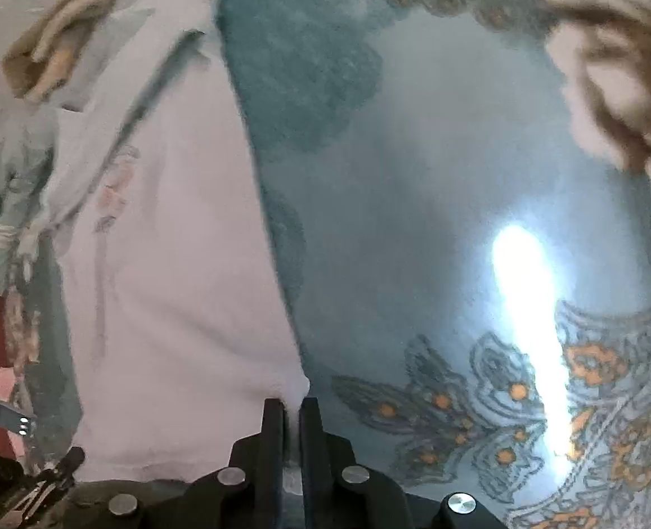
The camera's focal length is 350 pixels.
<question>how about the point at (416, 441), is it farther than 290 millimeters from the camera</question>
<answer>no</answer>
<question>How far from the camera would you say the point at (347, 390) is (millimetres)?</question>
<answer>160 millimeters</answer>
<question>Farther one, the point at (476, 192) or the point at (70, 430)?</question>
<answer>the point at (70, 430)</answer>
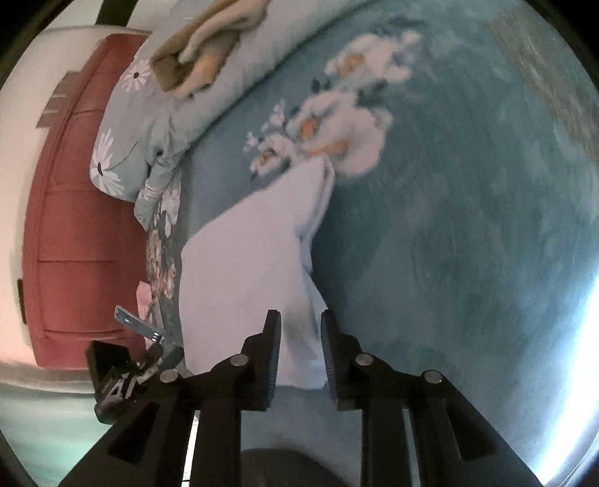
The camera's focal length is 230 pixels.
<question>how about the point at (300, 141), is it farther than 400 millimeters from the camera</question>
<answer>no</answer>
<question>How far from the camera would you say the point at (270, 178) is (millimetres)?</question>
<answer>212 millimeters</answer>
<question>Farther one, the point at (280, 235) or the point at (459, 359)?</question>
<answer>the point at (280, 235)</answer>
